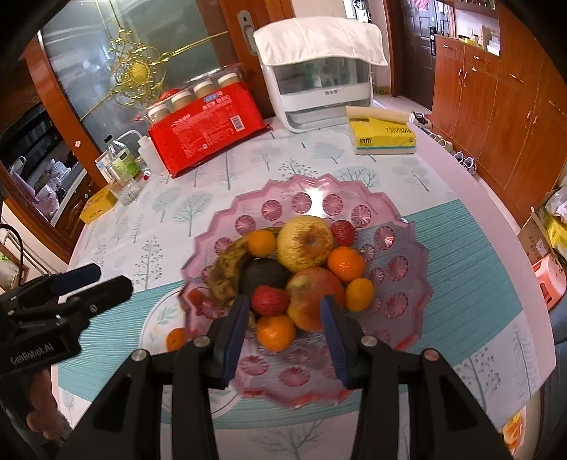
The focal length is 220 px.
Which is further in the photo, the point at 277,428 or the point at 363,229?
the point at 363,229

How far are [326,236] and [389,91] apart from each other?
11.292ft

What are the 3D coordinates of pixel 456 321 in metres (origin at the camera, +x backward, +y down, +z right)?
(-0.198, 0.100, 0.221)

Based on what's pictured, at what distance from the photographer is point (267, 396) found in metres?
0.150

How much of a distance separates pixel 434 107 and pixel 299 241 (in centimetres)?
230.5

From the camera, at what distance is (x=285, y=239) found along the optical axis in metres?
0.244

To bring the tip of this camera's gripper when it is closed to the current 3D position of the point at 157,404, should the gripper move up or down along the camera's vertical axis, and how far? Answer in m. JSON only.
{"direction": "down", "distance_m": 0.023}

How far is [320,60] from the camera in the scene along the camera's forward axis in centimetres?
35.7

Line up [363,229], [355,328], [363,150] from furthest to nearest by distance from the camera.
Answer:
1. [363,150]
2. [363,229]
3. [355,328]

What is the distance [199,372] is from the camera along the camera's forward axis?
6.1 centimetres

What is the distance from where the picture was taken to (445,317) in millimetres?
207

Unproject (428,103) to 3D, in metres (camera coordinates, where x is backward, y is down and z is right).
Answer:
(-1.887, -1.816, 1.874)

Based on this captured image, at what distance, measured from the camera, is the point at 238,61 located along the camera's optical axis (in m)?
0.466

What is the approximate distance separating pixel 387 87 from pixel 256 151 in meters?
3.191

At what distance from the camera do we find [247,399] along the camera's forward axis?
0.680ft

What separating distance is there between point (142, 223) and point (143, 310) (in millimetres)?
239

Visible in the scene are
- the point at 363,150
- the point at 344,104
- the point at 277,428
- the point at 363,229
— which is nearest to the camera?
the point at 277,428

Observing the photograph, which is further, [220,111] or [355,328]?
[220,111]

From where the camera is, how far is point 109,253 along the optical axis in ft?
1.381

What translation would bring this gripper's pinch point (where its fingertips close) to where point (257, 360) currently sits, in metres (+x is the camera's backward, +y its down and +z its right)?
(-0.069, 0.084, -0.028)

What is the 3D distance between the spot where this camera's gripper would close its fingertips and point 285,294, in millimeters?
79

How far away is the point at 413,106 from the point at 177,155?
297.1cm

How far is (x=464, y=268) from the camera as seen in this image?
23.1 cm

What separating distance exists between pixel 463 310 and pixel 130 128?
0.985 m

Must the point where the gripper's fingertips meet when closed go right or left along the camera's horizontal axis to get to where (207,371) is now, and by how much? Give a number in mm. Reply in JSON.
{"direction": "left", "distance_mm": 29}

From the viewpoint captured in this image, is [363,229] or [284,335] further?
[363,229]

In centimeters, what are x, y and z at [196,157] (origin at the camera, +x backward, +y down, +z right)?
(-49.4, -22.0, -22.6)
